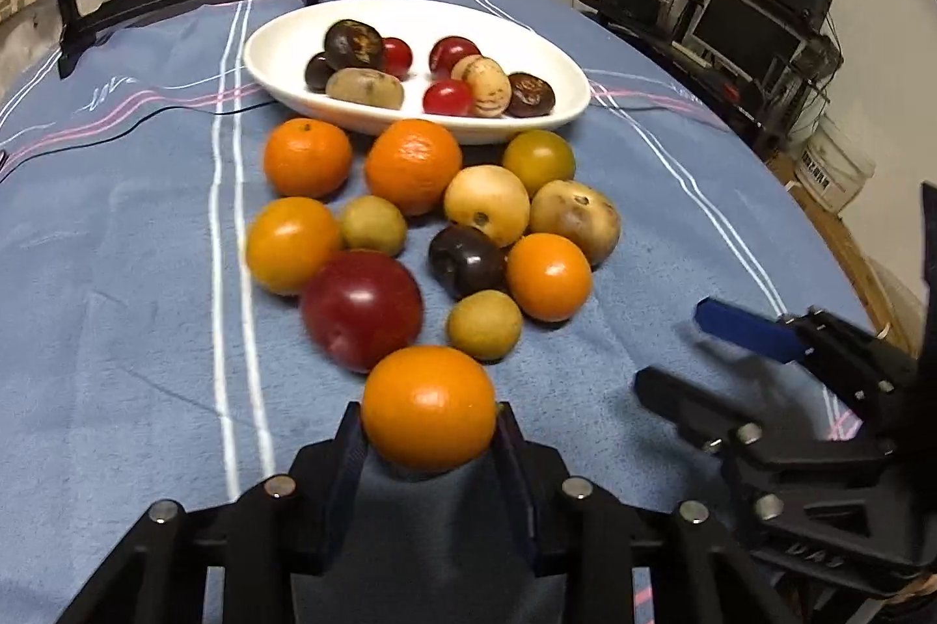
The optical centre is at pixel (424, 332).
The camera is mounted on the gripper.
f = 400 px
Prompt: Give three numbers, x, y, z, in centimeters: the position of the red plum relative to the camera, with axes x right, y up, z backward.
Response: (-1.9, 0.0, -11.8)

